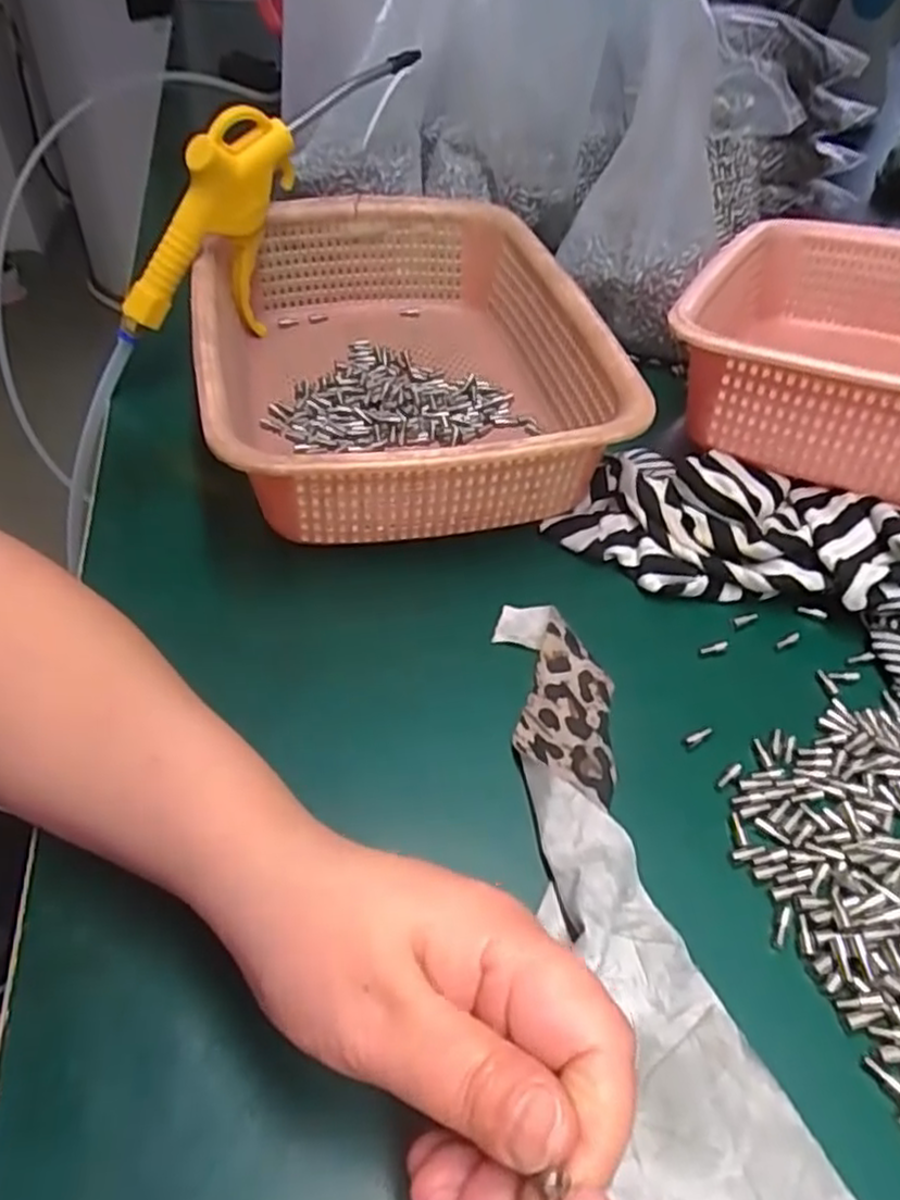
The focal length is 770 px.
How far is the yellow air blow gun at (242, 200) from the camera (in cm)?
46.7
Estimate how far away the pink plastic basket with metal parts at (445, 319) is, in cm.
46.3
